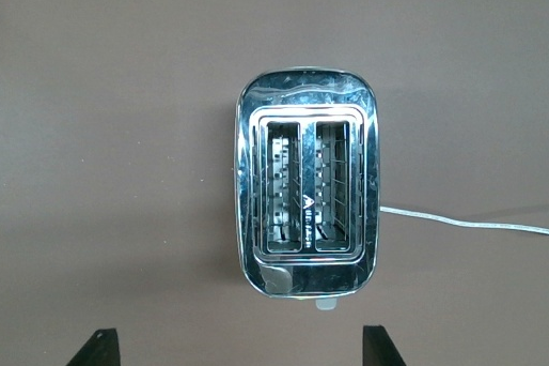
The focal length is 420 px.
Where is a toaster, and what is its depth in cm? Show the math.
Pixel: (307, 134)
Opposite edges: (307, 67), (307, 298)
Span in the image = 298 - 67 = 231 px
Actual span ≈ 25.0 cm
Depth = focal length · actual span / span in the image = 420 · 25.0 / 231 = 45.5 cm
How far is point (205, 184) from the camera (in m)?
0.623
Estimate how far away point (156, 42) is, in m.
0.606
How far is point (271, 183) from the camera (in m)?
0.471
